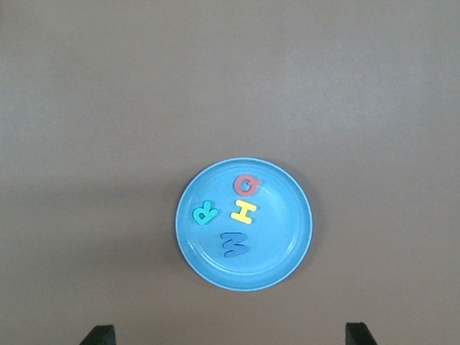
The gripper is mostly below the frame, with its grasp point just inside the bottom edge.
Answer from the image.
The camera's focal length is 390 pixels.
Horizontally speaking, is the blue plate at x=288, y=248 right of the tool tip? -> Yes.
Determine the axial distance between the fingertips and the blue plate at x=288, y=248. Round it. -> Around 0.41 meters.
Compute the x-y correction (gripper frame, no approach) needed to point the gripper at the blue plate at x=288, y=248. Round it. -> 0.06 meters right / 0.08 meters down.
